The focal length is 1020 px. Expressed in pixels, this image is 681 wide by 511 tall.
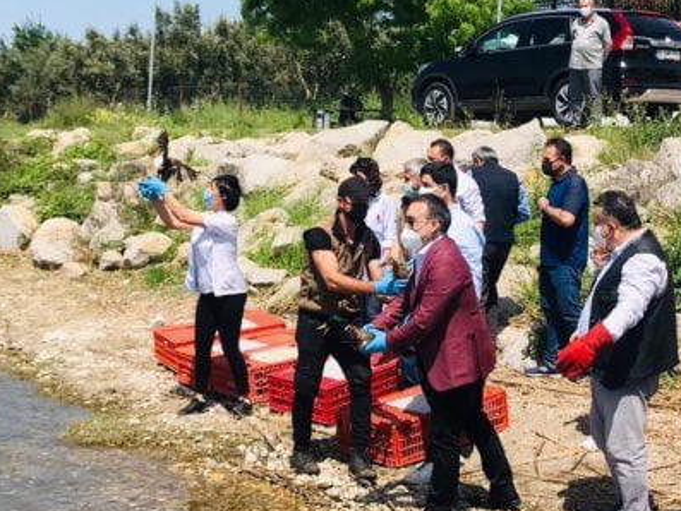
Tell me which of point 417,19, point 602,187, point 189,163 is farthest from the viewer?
point 417,19

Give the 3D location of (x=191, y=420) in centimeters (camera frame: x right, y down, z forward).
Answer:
(-108, 120, 752)

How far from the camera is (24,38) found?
44575 mm

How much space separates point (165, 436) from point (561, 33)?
854 cm

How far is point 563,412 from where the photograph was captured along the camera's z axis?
24.2 ft

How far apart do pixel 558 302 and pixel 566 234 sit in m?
0.54

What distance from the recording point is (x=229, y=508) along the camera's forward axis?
595 centimetres

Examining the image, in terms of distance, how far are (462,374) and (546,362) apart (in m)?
3.17

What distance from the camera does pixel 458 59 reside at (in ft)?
49.0

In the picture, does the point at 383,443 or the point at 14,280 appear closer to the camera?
the point at 383,443

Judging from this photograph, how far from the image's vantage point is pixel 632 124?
1229 centimetres

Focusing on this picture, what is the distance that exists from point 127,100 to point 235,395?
3009cm

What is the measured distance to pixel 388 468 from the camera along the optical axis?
6481 mm

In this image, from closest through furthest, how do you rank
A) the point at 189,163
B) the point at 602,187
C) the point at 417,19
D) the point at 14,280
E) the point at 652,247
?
1. the point at 652,247
2. the point at 602,187
3. the point at 14,280
4. the point at 189,163
5. the point at 417,19

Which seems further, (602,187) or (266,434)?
(602,187)

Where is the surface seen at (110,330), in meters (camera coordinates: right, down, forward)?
(-2.31, 0.75, 10.42)

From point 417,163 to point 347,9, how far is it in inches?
656

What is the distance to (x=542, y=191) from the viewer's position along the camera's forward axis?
440 inches

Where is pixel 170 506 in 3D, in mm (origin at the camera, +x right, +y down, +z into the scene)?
(-976, 1447, 5981)

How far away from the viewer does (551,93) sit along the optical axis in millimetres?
13514

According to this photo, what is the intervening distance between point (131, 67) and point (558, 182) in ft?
101

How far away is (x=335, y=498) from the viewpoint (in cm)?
605
